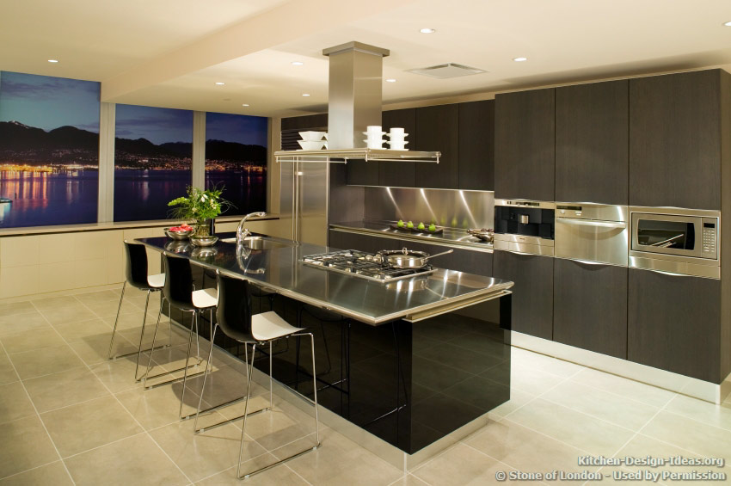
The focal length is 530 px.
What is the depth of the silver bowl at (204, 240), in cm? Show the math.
Endpoints: (190, 240), (218, 240)
Actual size ≈ 24.8 cm
Size in pixels = 218 - 190 = 28 px
Depth = focal length * actual size / size in pixels = 530 * 24.8 / 28 = 469.4 cm
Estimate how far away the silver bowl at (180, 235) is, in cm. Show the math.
Endpoints: (164, 232), (192, 234)
Actual size ≈ 26.5 cm
Size in pixels = sqrt((192 - 164)^2 + (234 - 232)^2) = 28 px
Depth = focal length * actual size / size in pixels = 530 * 26.5 / 28 = 501.6 cm
